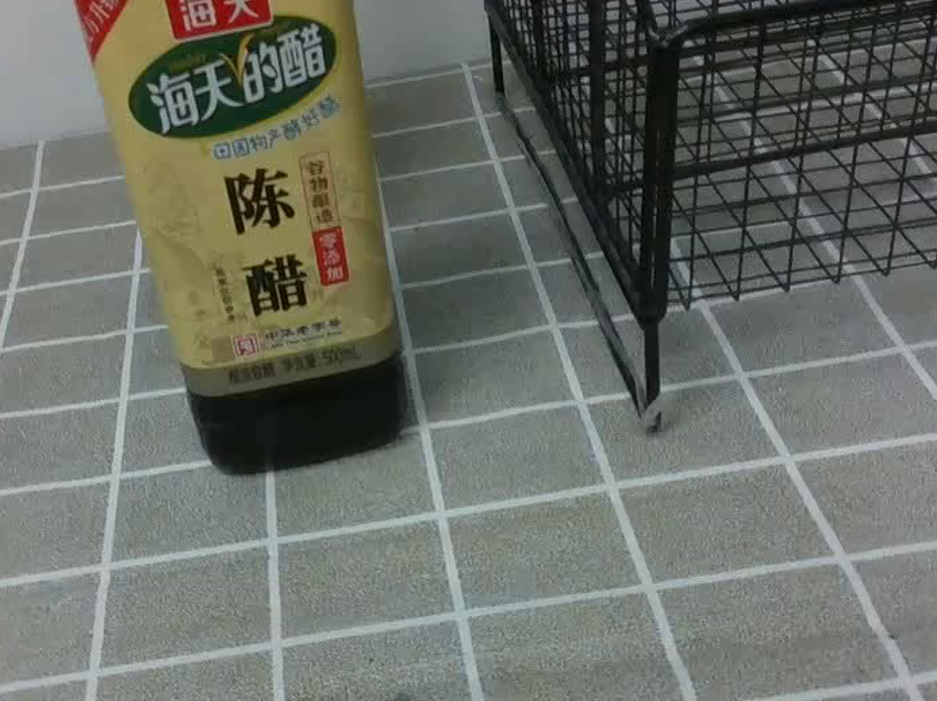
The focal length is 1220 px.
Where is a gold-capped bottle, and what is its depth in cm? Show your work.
Pixel: (267, 232)
Edges: (140, 235), (381, 200)
Span in pixels = √((381 − 140)² + (235 − 200)²) = 244 px
True span ≈ 6.8 cm
Distance = focal length × true span ÷ span in pixels = 1220 × 6.8 ÷ 244 = 34.0 cm
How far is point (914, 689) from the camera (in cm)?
30.1
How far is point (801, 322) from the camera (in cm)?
41.0
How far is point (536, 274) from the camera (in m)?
0.453
